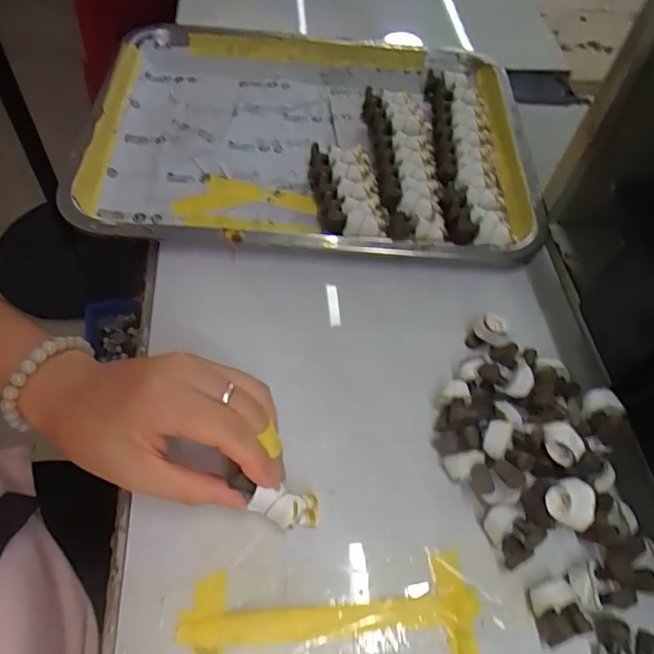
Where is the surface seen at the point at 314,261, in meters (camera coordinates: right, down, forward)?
(-0.009, -0.046, 0.369)

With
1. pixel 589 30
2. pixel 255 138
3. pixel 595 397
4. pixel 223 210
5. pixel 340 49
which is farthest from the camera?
pixel 589 30

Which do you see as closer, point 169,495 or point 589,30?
point 169,495

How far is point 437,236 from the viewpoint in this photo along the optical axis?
1.223 feet

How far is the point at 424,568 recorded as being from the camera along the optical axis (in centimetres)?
27.5

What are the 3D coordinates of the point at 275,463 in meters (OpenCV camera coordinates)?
(-0.026, 0.069, 0.268)

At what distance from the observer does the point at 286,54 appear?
50.2 centimetres

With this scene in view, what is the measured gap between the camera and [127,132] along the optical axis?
17.39 inches

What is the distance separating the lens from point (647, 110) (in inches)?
12.26

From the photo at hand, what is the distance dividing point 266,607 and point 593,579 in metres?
0.16

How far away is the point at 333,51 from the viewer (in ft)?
1.63

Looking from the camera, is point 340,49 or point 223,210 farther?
point 340,49

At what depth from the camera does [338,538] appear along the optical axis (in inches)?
11.07

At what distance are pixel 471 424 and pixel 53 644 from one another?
0.29 meters

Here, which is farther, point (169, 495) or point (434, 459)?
point (434, 459)

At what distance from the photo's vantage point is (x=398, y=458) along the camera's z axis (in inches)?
12.22

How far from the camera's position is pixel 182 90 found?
0.47 m

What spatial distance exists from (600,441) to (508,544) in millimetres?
77

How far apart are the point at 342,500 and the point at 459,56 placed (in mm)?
434

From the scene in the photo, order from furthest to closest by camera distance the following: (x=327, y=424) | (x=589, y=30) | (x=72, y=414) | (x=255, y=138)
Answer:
(x=589, y=30), (x=255, y=138), (x=327, y=424), (x=72, y=414)

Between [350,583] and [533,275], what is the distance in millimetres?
241

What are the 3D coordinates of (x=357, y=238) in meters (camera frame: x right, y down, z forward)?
(0.021, -0.061, 0.366)

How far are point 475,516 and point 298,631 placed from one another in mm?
109
